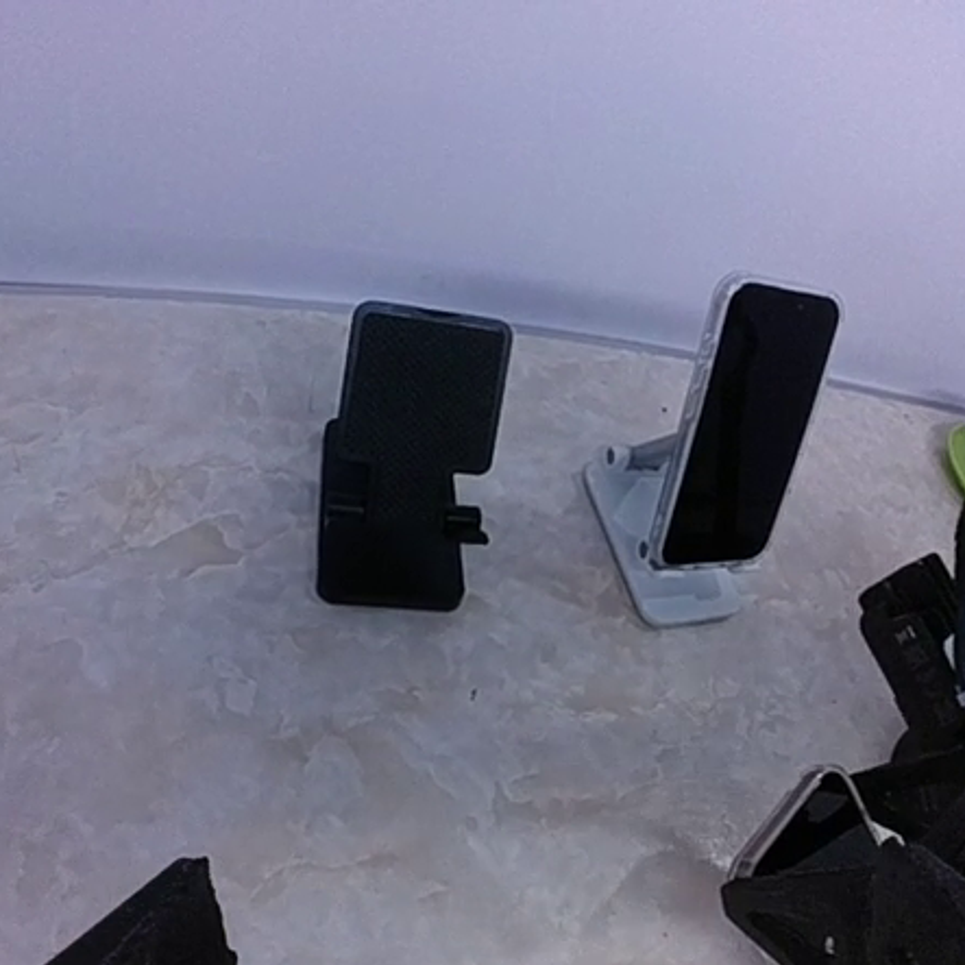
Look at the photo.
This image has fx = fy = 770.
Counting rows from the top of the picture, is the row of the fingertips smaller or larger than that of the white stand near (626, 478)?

larger

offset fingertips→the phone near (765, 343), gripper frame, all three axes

right by 0.104 metres; up by 0.014 metres; forward by 0.273 metres

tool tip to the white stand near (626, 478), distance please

0.365 metres

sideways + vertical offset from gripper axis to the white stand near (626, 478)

right by 0.052 metres; down by 0.085 metres

